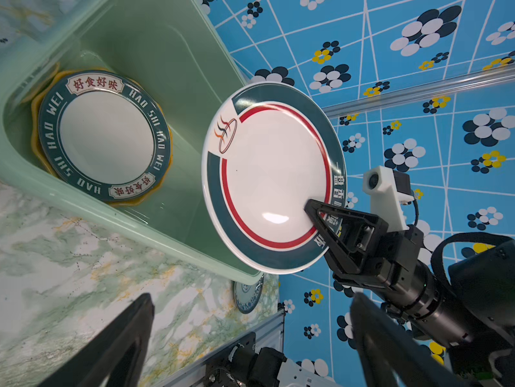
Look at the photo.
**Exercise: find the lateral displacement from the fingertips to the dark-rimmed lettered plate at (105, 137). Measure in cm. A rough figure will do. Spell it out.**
Left twenty-two centimetres.

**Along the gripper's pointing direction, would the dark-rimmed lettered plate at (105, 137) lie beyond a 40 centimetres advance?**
No.

